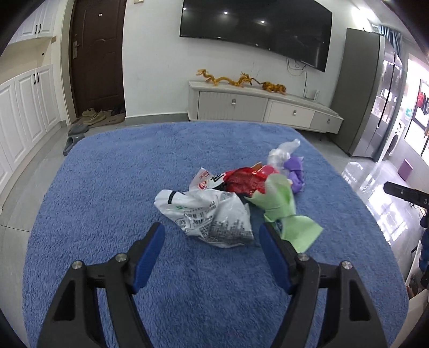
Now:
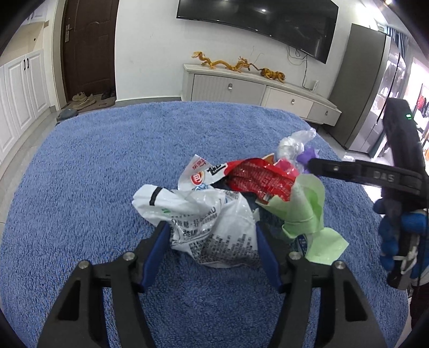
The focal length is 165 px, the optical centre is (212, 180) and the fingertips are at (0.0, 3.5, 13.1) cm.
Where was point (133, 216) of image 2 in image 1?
[154, 209]
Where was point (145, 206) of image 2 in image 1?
[164, 205]
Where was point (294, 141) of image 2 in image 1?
[280, 151]
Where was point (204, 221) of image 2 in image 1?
[207, 211]
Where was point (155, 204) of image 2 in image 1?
[172, 202]
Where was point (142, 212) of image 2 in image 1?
[162, 210]
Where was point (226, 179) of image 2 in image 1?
[225, 185]
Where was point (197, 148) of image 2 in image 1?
[202, 160]
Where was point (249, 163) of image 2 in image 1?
[241, 171]
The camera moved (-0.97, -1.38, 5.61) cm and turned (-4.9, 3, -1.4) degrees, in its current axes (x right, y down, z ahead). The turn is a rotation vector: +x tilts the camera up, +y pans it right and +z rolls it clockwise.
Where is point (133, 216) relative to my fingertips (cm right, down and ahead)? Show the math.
In image 1: (154, 209)
Lens distortion: large, but it has little effect on this depth
With the camera's turn undone = (154, 209) rotated by (4.9, -3, 1.4) degrees = (144, 194)
Shift in y = 194 − 216 = -22 px
Pixels from centre = 194 − 180 = 14 px
Depth = (focal length × move down − pixels from centre × move ahead) ÷ shift = (165 × (-1.38) − 14 × 5.61) ÷ (-22) = (-227.7 − 78.54) ÷ (-22) = -306.24 ÷ (-22) = 13.9 cm
Right of the camera ≈ -7.4 cm
Down from the camera ≈ 3.4 cm
From the fingertips = (right, down, depth) − fingertips = (-7.4, 3.4, 13.9) − (0.0, 3.5, 13.1) = (-7.4, -0.1, 0.8) cm
Between the fingers? no
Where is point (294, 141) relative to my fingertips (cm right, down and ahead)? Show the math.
In image 1: (280, 151)
Lens distortion: too large to triangulate
Depth ≈ 20.1 cm
Right of the camera ≈ 11.2 cm
Down from the camera ≈ -5.3 cm
From the fingertips = (right, down, depth) − fingertips = (11.2, -5.3, 20.1) − (0.0, 3.5, 13.1) = (11.2, -8.8, 7.0) cm
Between the fingers? no
